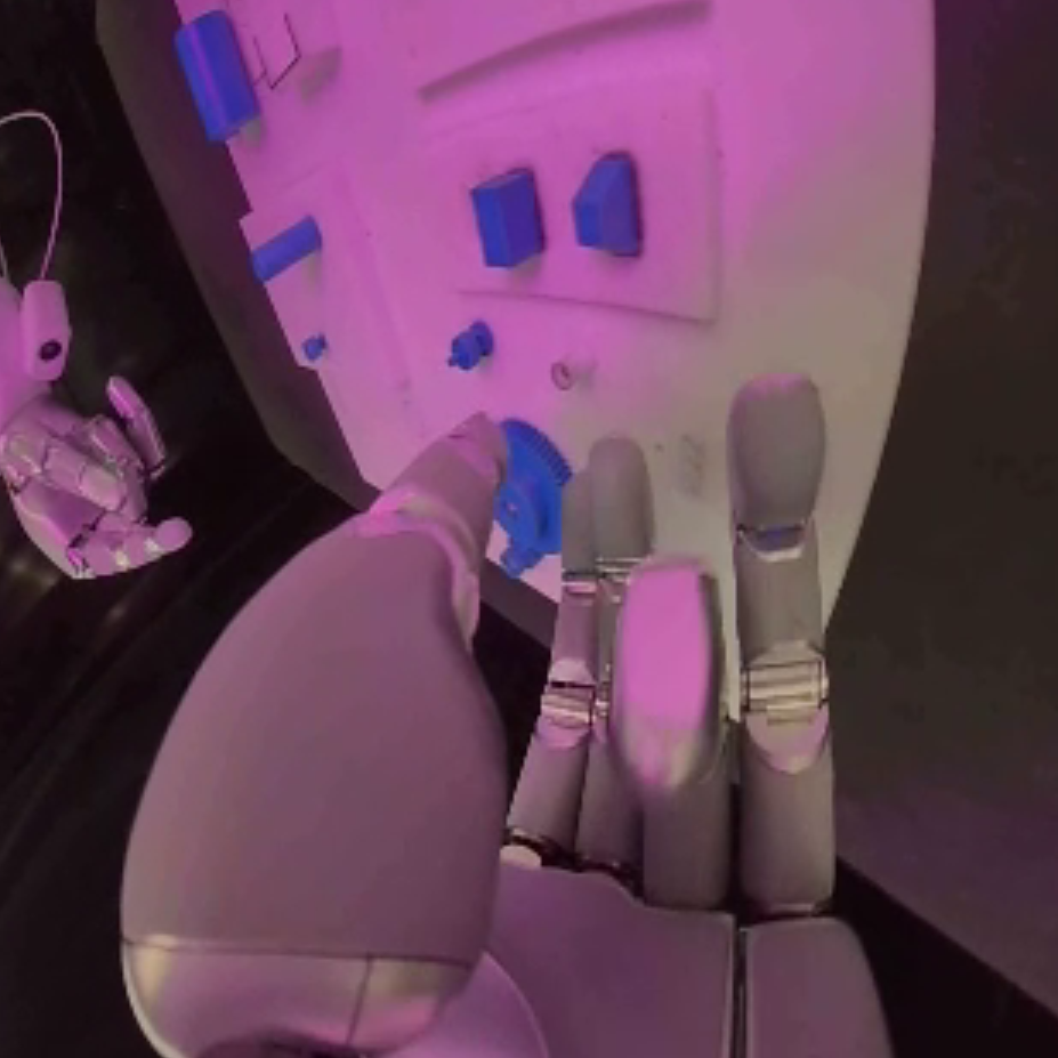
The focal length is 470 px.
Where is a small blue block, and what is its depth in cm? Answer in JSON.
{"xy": [505, 207], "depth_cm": 12.0}
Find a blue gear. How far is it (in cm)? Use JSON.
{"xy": [529, 505], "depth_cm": 21.6}
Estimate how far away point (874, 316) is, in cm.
8.2
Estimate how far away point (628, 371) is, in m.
0.153
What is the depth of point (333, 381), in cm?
34.0
